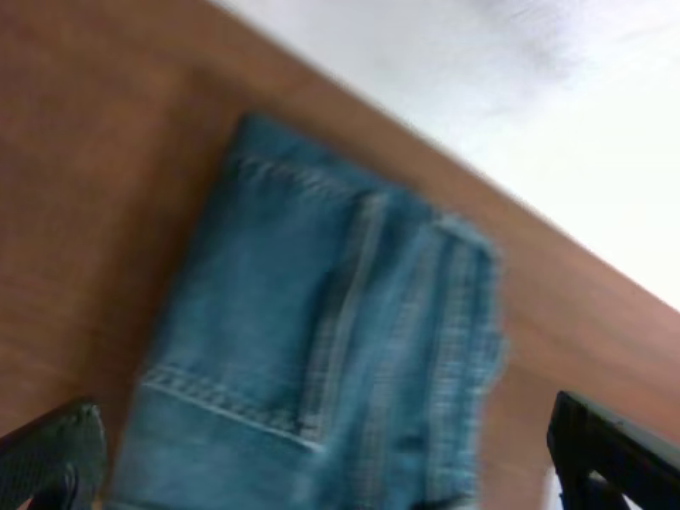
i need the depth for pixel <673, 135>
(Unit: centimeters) 32.1
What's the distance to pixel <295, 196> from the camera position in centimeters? 25.9
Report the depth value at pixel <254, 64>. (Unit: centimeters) 31.7
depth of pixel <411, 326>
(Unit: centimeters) 27.9
